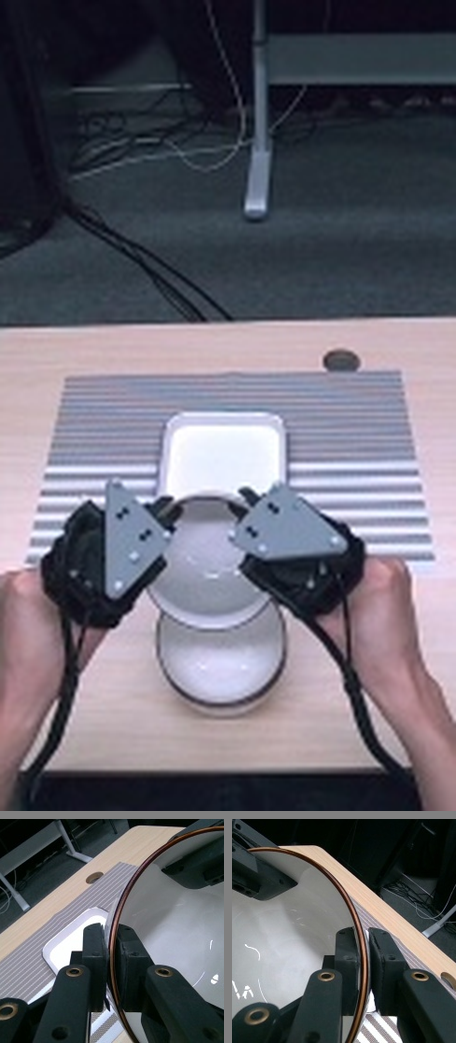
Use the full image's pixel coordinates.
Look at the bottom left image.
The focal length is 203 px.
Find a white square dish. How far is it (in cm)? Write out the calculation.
Position in the image: (66, 947)
Edges: (48, 963), (101, 909)
Size in the image = √((101 - 48)² + (963 - 909)²) = 76 px
Physical size ≈ 15.0 cm
Distance = focal length × physical size / size in the image = 203 × 15.0 / 76 = 40.1 cm
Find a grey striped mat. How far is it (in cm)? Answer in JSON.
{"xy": [18, 968], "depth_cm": 41.7}
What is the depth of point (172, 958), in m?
0.143
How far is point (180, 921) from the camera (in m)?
0.139
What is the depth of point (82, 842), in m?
2.348
